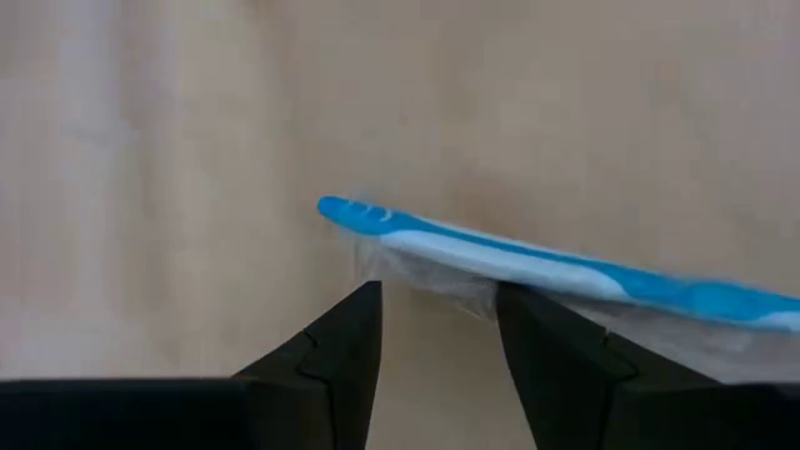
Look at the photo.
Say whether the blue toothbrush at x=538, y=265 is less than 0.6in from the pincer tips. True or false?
False
